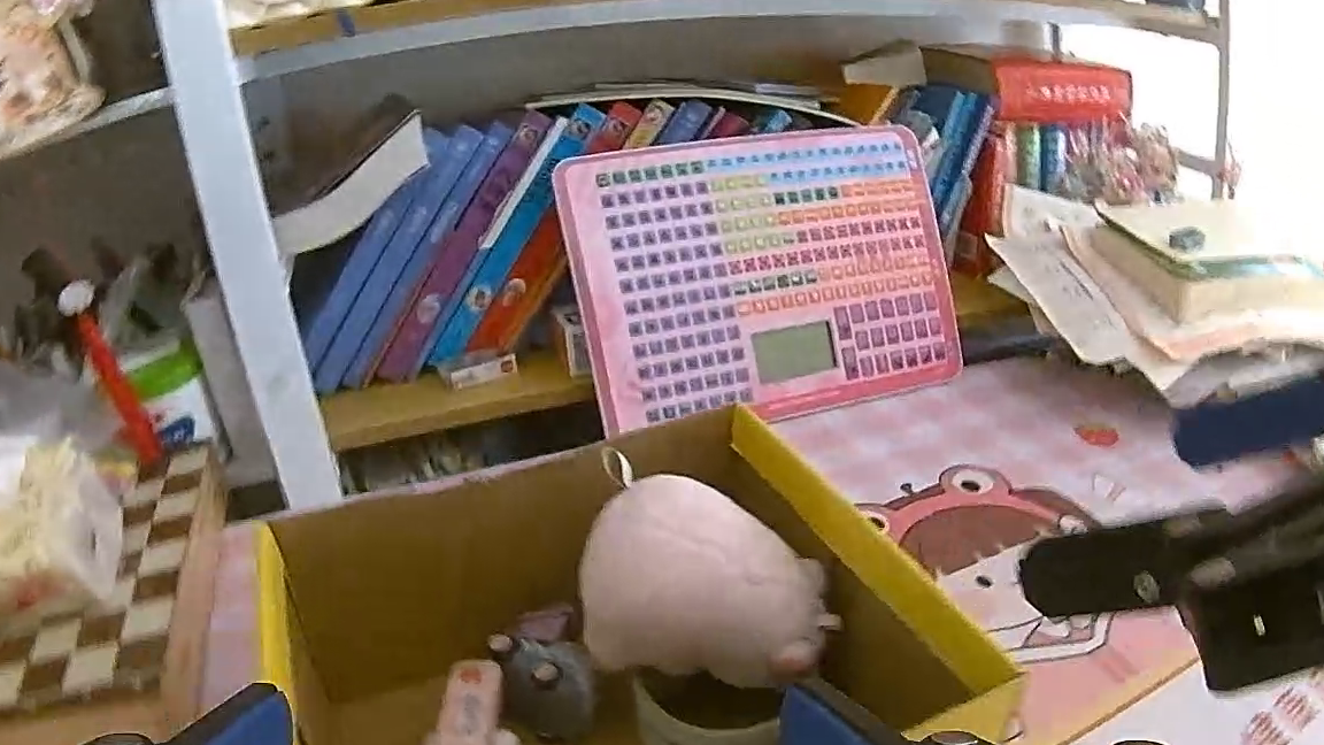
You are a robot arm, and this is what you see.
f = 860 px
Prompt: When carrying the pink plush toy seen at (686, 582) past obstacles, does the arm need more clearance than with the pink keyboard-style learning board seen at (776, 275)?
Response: no

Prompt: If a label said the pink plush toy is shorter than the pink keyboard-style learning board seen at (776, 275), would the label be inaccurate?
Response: no

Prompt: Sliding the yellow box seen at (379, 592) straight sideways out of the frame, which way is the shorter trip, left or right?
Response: left

